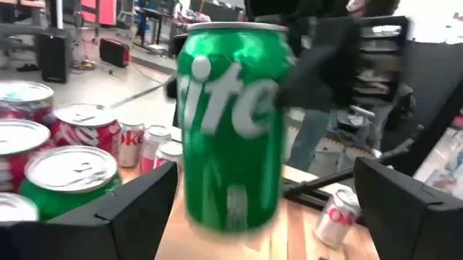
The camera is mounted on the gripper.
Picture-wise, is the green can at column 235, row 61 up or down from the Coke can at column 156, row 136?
Up

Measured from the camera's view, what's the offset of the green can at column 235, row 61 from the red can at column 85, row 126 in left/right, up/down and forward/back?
5.6in right; 1.1in up; 4.4in back

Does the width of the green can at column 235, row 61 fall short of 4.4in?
Yes

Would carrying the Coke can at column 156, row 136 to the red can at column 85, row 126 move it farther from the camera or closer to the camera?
Closer

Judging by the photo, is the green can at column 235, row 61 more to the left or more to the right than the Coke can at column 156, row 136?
Right

